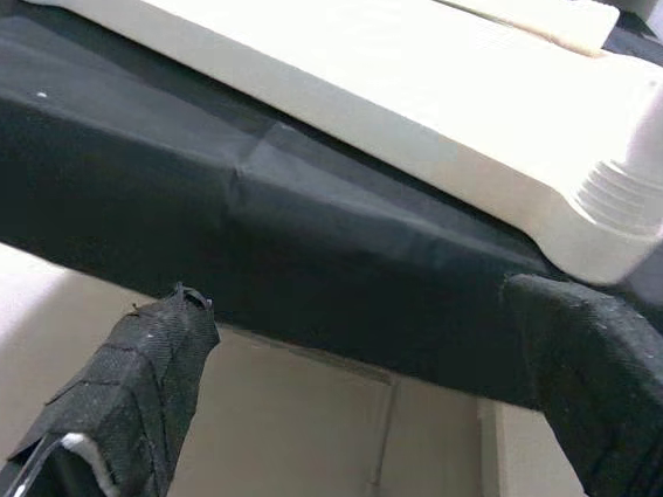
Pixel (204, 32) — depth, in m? 0.299
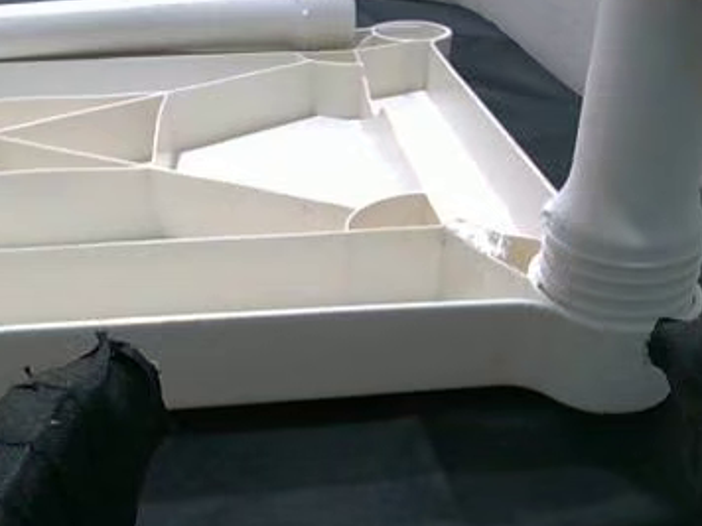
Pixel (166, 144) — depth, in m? 0.403
